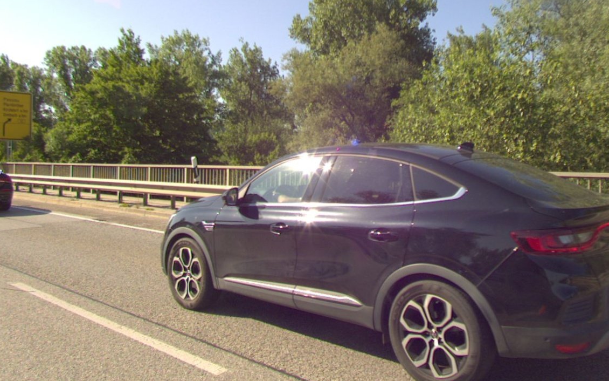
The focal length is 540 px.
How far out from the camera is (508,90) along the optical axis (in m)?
10.0

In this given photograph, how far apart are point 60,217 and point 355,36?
32.3 m

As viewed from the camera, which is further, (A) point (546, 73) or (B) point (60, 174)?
(B) point (60, 174)

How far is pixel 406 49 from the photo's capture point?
42.9 meters

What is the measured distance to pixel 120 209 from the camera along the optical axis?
14.0 metres

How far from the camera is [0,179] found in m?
14.1

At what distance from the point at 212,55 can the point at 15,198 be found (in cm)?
6476

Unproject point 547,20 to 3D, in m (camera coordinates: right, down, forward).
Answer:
(5.07, -3.44, 10.77)

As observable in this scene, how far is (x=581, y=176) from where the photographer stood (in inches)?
141

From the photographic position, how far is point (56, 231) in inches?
429

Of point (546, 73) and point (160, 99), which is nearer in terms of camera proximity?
point (546, 73)

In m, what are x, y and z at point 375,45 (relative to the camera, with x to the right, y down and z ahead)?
(4.94, -9.63, 36.03)

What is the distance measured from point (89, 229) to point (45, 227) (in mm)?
1066

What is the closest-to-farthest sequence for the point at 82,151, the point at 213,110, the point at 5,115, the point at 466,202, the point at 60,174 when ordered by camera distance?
1. the point at 466,202
2. the point at 60,174
3. the point at 82,151
4. the point at 5,115
5. the point at 213,110

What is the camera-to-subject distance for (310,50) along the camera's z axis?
50.6 meters

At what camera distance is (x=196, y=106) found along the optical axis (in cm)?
3027

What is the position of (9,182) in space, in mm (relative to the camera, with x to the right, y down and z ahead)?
(-7614, -225, 14250)

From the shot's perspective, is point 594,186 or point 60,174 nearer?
point 594,186

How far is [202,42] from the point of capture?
78031 mm

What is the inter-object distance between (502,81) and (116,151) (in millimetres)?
24321

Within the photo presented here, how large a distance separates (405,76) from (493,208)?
33660 mm

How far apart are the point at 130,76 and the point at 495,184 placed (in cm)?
2885

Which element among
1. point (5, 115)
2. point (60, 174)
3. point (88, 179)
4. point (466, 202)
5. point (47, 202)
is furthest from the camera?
point (5, 115)
